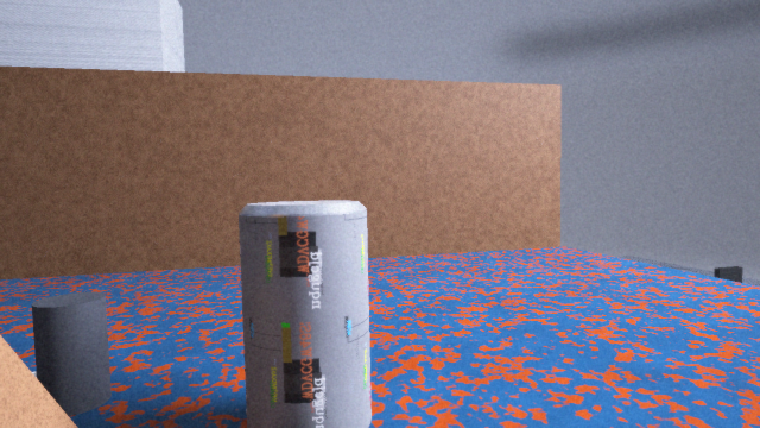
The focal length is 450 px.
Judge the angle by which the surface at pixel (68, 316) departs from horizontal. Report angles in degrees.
90
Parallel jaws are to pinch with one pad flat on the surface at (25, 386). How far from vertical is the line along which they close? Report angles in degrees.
90
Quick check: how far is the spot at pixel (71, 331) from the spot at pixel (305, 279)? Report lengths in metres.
0.159
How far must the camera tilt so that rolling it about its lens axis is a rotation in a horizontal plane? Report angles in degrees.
86
